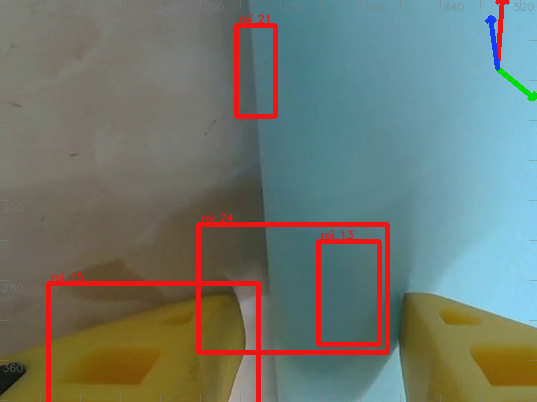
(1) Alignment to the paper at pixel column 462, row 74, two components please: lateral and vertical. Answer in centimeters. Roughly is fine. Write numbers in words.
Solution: Right by three centimetres and up by four centimetres
